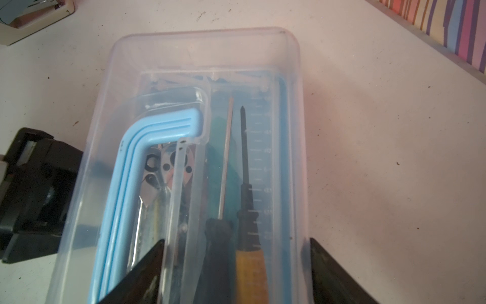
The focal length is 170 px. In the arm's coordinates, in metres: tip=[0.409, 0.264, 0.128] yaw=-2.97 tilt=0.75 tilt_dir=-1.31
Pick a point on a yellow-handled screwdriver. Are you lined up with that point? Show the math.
Yellow-handled screwdriver: at (252, 285)
Going straight down, the gripper lands at: (240, 224)
Offset right in the image ≈ 0.011 m
Offset up in the image ≈ -0.025 m
Image right, in the arm's axes = (cos(yaw), sin(yaw)) = (cos(-2.97), sin(-2.97)) = (-0.985, -0.171)
Image up, in the arm's axes = (-sin(yaw), cos(yaw)) = (0.171, -0.985)
Move = offset right × image right + offset up × image up = 0.011 × (-0.985, -0.171) + (-0.025) × (0.171, -0.985) = (-0.015, 0.023) m
Goal = tip + move = (0.409, 0.264) + (-0.015, 0.023) = (0.394, 0.287) m
Distance to move = √((-0.015)² + 0.023²) = 0.027 m
Lined up (within 0.02 m)? 0.027 ≥ 0.02, so no
